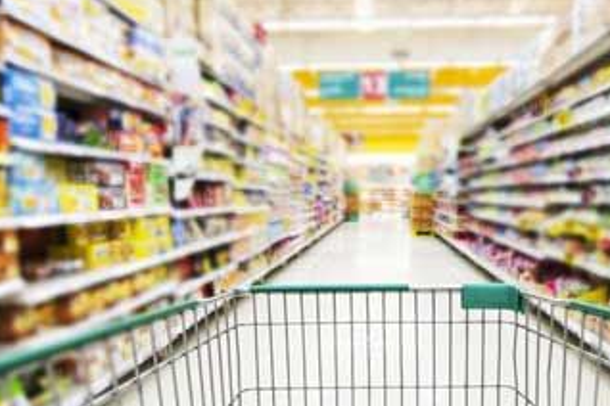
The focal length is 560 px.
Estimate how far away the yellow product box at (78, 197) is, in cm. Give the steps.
Edges: (57, 197), (98, 197)
Actual size ≈ 21.5 cm
Size in pixels = 98 - 57 = 41 px
Distance = focal length × actual size / size in pixels = 560 × 21.5 / 41 = 293.7 cm
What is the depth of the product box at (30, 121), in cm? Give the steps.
Edges: (9, 121), (58, 125)
Actual size ≈ 22.5 cm
Size in pixels = √((58 - 9)² + (125 - 121)²) = 49 px
Distance = focal length × actual size / size in pixels = 560 × 22.5 / 49 = 257.1 cm
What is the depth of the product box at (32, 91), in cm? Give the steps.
Edges: (1, 89), (55, 89)
Actual size ≈ 24.6 cm
Size in pixels = 55 - 1 = 54 px
Distance = focal length × actual size / size in pixels = 560 × 24.6 / 54 = 255.1 cm
